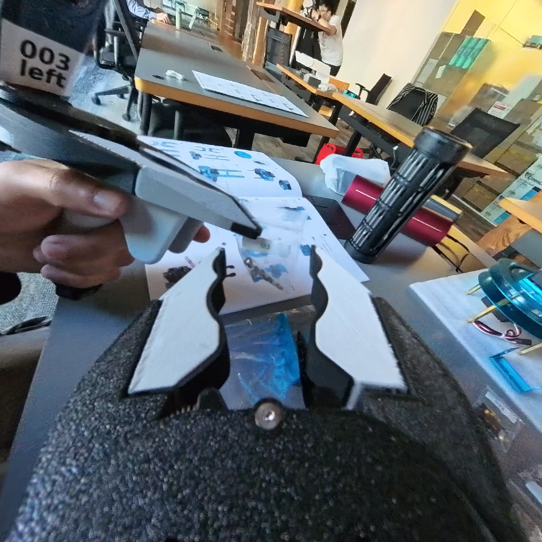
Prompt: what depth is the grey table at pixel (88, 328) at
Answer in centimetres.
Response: 18.8

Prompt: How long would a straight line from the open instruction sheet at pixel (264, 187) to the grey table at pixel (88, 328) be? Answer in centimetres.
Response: 33.1

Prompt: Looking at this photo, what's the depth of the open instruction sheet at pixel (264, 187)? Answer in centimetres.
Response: 41.3

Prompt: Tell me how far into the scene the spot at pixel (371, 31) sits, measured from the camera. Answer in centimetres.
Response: 480.1

